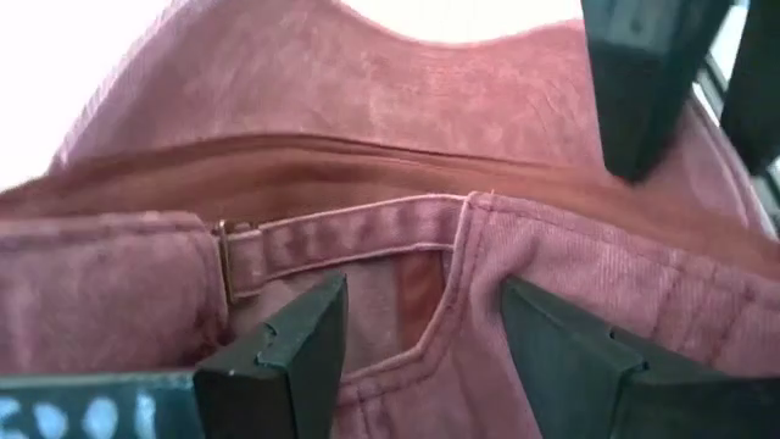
- depth to the strap at [343, 238] (centimeters): 12
- the strap at [343, 238] left/right of gripper: left
